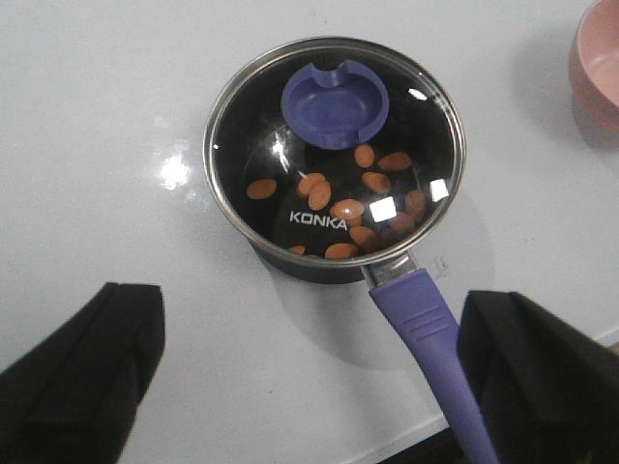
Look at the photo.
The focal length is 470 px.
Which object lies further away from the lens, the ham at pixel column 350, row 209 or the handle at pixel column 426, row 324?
The more distant is the ham.
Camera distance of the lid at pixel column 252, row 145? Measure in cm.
Depth: 38.7 cm.
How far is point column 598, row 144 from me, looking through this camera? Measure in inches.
About 16.2 in.
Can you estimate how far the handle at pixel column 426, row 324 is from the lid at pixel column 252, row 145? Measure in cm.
They're about 20.2 cm apart.
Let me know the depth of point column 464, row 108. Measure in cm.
Looks like 42.5 cm.
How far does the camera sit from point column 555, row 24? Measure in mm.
Depth: 456 mm.
